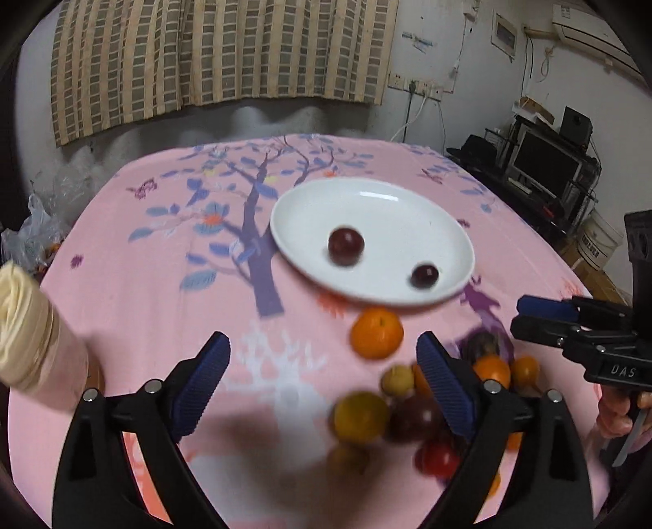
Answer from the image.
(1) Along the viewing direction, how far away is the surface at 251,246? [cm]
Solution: 28.3 centimetres
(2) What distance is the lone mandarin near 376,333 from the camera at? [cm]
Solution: 18.8 centimetres
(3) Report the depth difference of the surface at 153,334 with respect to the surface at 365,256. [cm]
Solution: -10.5 centimetres
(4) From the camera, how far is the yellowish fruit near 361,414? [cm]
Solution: 13.8 centimetres
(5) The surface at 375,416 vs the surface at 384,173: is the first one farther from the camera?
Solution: No
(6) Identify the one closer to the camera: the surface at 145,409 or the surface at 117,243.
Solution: The surface at 145,409
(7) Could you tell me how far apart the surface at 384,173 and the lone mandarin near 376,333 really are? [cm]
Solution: 40.5 centimetres
